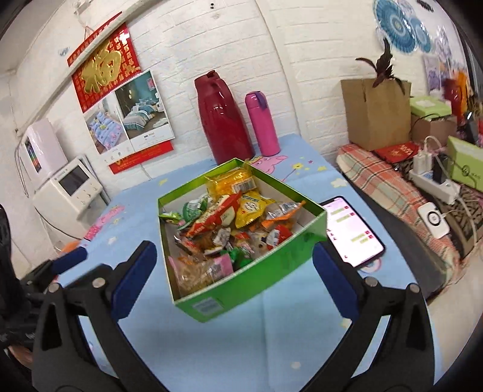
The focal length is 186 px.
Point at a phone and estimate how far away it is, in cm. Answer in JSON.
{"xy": [351, 228], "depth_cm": 23.1}
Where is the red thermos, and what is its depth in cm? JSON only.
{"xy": [221, 120], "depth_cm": 51.8}
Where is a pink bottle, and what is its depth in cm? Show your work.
Pixel: (261, 123)
Edges: (252, 127), (273, 120)
Size in pixels = √((273 - 252)² + (127 - 120)²) = 22 px
Actual size ≈ 6.3 cm
Distance = focal length × actual size / size in pixels = 186 × 6.3 / 22 = 53.3 cm
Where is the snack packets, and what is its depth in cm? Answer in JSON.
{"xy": [227, 220], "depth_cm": 27.1}
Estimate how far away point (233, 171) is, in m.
0.365
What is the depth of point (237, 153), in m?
0.568
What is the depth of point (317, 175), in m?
0.385
